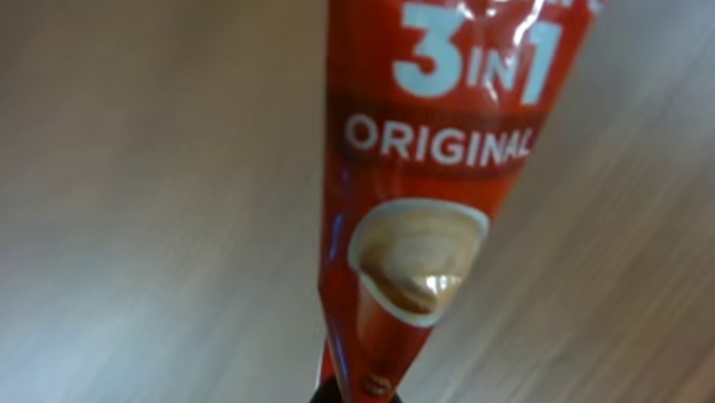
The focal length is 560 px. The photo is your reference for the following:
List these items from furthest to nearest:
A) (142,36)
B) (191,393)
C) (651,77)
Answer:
(191,393)
(651,77)
(142,36)

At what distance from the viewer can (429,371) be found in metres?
0.249

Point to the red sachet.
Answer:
(447, 115)

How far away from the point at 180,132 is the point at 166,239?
0.044 m

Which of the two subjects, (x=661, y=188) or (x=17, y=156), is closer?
(x=17, y=156)

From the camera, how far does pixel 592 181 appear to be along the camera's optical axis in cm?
22.9

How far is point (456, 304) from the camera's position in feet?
0.787

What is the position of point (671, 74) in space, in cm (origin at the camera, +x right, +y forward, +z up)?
(12.5, 21.9, 5.1)

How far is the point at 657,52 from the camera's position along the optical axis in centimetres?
21.5

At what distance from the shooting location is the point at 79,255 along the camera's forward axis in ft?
0.720

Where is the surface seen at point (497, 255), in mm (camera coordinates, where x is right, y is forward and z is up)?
(59, 235, -23)

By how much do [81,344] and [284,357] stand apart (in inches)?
3.35

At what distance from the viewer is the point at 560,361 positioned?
0.254m

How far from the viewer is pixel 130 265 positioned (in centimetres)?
22.3

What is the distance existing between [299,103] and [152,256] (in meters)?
0.086

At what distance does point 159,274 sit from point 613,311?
0.198 m

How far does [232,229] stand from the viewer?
8.75 inches

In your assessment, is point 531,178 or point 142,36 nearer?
point 142,36
